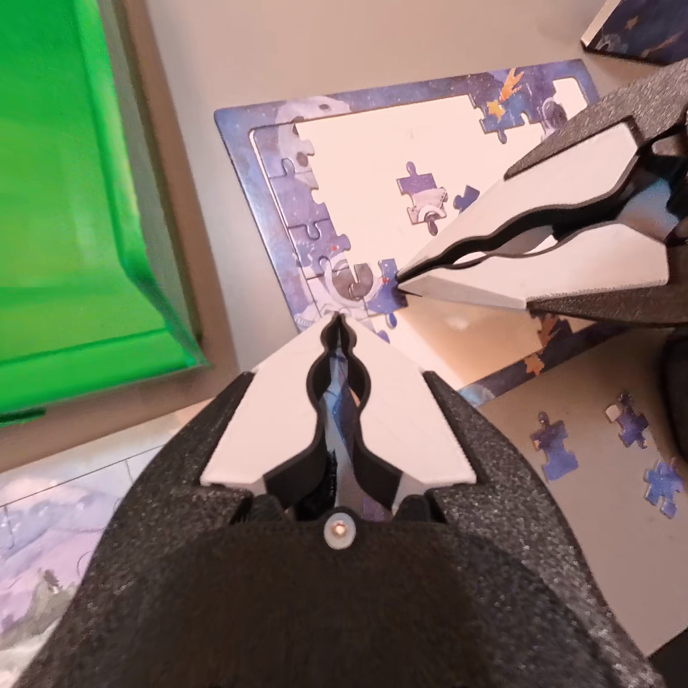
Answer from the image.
Is point column 450, row 260 nearer to the camera than point column 176, row 519, or the other way round?

Point column 176, row 519.

Point column 601, row 361 is how far from the camera?

206 millimetres.

At what distance from the camera does point column 141, row 28 appear?

161 millimetres.

What's the depth to point column 437, row 353?

178 millimetres.

Find the distance between point column 45, row 57 and the camera.

145 millimetres.

Let me check the distance from point column 601, row 361 to point column 141, row 28.

354 millimetres.

What's the camera depth reading for point column 8, row 514?

121 millimetres.

How distant is point column 176, row 519 from point column 45, row 57?

231 millimetres.

